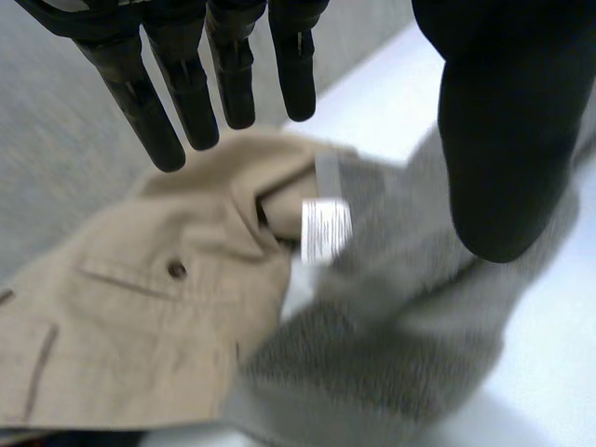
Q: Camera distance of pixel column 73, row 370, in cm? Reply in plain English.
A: 22.0 centimetres.
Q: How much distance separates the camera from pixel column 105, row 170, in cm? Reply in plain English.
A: 62.2 centimetres, roughly.
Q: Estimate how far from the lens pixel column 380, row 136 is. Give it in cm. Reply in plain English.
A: Around 44.9 centimetres.
